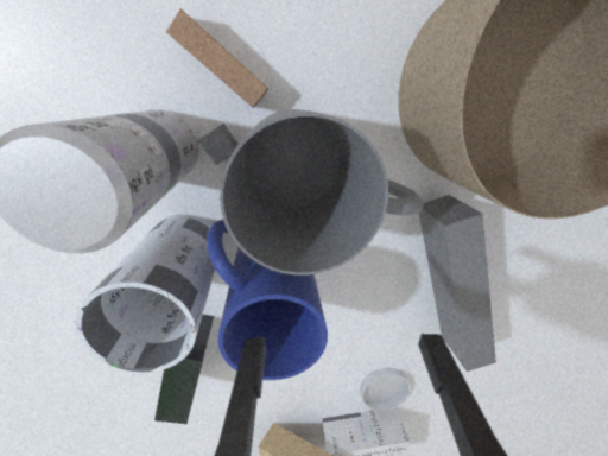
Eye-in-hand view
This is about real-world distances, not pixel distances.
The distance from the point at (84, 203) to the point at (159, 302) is 142 millimetres.
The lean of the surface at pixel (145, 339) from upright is 1 deg.
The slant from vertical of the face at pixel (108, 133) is 0 deg.
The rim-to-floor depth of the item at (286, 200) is 104 millimetres.
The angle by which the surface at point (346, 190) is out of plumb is 2 deg.
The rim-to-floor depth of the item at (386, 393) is 8 millimetres.
